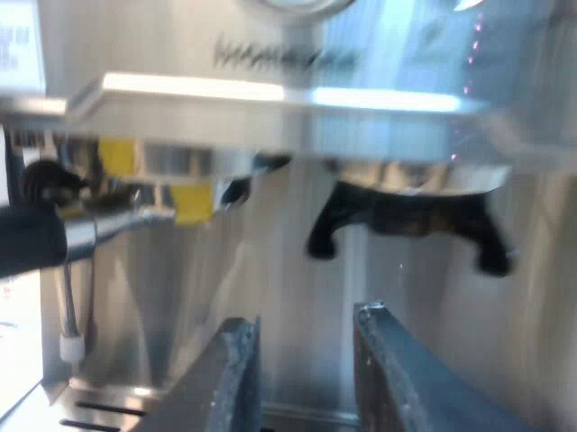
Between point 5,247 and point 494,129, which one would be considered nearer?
point 494,129

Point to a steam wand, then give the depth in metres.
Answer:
(68,288), 0.306 metres

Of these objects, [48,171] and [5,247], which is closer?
[5,247]

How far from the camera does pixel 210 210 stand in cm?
23.1

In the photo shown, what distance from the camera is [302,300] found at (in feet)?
0.974

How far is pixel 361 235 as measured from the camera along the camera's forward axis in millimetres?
281

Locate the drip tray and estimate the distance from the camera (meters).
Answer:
(99, 409), 0.308 meters

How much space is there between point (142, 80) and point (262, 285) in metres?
0.160

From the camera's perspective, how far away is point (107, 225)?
22.5 cm

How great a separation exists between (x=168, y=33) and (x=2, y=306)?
30.6cm

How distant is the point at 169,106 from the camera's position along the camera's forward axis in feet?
0.524

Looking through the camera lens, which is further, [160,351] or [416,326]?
[160,351]

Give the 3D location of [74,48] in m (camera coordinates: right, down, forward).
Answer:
(-0.063, -0.051, 0.157)

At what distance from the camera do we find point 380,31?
0.482 feet

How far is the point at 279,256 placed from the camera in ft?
0.954

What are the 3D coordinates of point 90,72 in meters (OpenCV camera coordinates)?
(-0.059, -0.044, 0.159)

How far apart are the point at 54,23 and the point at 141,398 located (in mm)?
227

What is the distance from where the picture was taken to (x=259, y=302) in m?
0.301

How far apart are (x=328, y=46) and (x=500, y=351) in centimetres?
20.6
